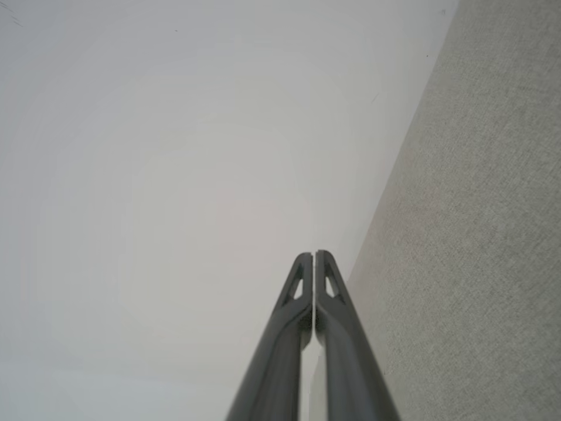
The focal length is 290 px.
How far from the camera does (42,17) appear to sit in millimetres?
449

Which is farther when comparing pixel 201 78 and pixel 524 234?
pixel 201 78

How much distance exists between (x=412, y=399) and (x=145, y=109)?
0.559 meters

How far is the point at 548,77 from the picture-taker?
0.153 m

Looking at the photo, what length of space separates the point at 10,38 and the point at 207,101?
0.305m

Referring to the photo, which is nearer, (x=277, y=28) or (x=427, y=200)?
(x=427, y=200)

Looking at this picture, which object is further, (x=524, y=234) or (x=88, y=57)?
(x=88, y=57)

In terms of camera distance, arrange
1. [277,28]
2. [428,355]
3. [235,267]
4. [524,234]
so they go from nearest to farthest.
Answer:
[524,234]
[428,355]
[277,28]
[235,267]

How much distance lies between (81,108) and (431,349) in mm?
611

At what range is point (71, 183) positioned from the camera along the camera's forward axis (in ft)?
1.880

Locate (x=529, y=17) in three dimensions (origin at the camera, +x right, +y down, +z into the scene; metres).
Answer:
(0.171, -0.134, 0.177)

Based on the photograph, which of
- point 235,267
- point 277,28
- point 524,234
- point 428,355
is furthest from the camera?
point 235,267

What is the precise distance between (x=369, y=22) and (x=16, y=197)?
2.357ft

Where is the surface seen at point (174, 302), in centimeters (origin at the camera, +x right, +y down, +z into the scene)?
(-24.4, 21.7, 70.0)

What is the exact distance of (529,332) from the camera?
0.140 meters

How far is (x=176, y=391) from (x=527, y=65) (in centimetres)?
99.6

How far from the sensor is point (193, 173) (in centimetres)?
56.4

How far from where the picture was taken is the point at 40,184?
22.48 inches

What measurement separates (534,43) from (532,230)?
0.125m

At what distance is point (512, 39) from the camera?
19.0 centimetres

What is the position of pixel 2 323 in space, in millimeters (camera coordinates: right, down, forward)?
(-651, 266, 710)

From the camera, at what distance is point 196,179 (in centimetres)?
56.8

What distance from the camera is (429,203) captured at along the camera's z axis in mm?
259
